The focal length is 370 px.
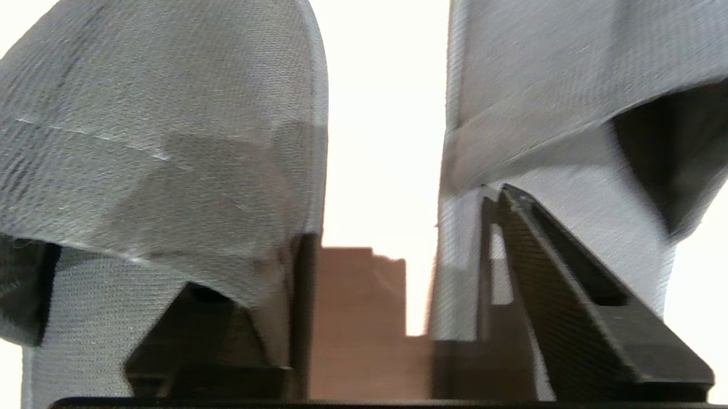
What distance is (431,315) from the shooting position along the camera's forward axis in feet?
0.465

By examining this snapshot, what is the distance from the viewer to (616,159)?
0.132m

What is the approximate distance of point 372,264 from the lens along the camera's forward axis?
0.148 m

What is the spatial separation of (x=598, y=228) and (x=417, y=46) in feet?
0.322

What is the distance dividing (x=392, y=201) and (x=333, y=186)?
2.4 centimetres

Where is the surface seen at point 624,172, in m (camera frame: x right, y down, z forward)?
(0.094, -0.012, 0.133)

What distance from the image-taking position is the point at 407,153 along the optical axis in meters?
0.148

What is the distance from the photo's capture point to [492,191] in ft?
0.420

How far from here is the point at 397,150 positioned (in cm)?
14.8

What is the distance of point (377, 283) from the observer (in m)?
0.148

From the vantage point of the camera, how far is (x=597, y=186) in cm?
13.1

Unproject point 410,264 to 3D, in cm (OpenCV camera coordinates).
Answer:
(1.8, 2.4, 14.7)

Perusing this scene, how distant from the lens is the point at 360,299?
0.486 ft

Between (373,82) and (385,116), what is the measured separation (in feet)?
0.049

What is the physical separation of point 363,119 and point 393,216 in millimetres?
41

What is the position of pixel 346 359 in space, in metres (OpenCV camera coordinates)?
(-0.008, 0.062, 0.148)
